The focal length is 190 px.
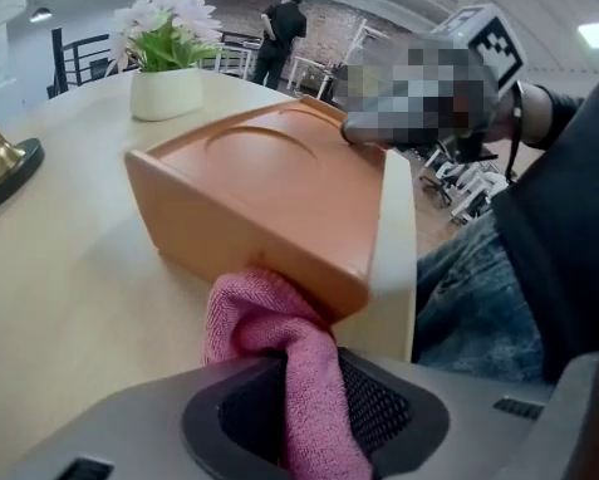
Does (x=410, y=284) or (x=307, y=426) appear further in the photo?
(x=410, y=284)

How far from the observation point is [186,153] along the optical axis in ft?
0.36

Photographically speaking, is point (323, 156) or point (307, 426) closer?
point (307, 426)

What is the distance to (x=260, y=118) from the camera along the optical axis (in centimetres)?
15.5

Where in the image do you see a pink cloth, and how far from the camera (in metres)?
(315,381), 0.072 metres

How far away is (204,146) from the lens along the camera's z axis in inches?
4.64

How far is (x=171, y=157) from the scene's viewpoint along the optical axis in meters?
0.11

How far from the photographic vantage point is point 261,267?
10.5 cm

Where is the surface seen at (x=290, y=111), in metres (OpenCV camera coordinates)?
(-0.011, -0.139, 0.187)

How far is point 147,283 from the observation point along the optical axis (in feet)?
0.37

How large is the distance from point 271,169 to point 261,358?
11.1 cm

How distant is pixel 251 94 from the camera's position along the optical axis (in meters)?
0.40

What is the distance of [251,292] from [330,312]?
48mm

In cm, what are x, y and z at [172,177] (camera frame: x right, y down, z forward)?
(-7.0, -3.5, 9.3)

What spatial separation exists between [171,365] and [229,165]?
0.13m

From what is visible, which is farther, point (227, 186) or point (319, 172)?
point (319, 172)

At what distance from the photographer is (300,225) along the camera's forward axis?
4.15 inches

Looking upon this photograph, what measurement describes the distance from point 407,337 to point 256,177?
204mm
